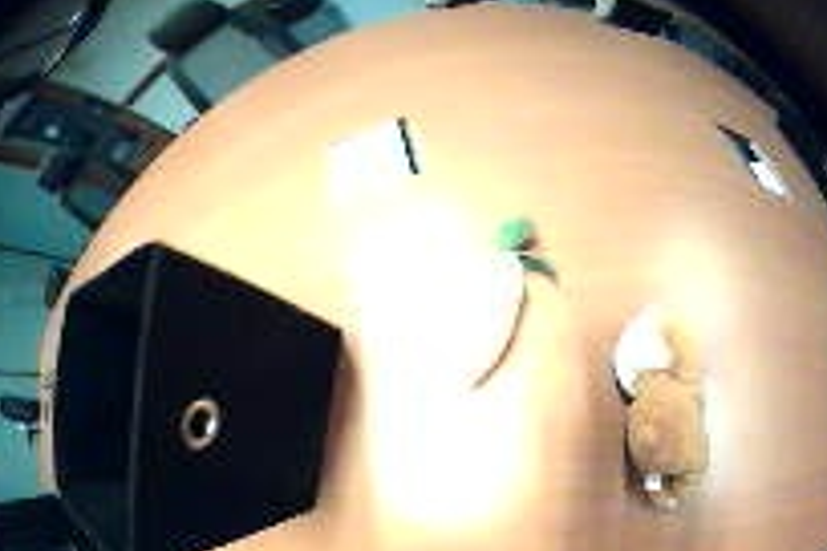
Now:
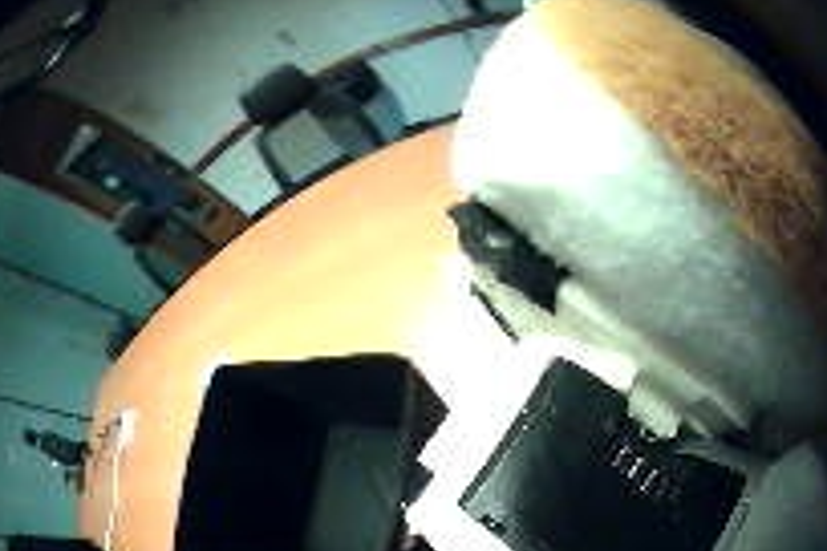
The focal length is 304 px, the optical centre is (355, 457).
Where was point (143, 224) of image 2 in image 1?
[62, 169]
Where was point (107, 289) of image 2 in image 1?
[45, 240]
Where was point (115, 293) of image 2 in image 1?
[53, 242]
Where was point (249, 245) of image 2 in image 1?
[160, 168]
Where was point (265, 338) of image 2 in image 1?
hidden
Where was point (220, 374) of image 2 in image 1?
[74, 301]
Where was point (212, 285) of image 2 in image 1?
[127, 214]
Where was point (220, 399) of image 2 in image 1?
[78, 325]
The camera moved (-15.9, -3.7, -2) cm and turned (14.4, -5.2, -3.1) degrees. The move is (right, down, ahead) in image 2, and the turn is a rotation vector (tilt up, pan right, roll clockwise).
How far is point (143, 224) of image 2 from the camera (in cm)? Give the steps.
Same point in image 1: (62, 169)
Lens distortion: too large to triangulate
Depth ~ 116.4 cm
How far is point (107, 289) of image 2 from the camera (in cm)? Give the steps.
Same point in image 1: (45, 240)
Lens distortion: too large to triangulate
Depth ~ 329.9 cm
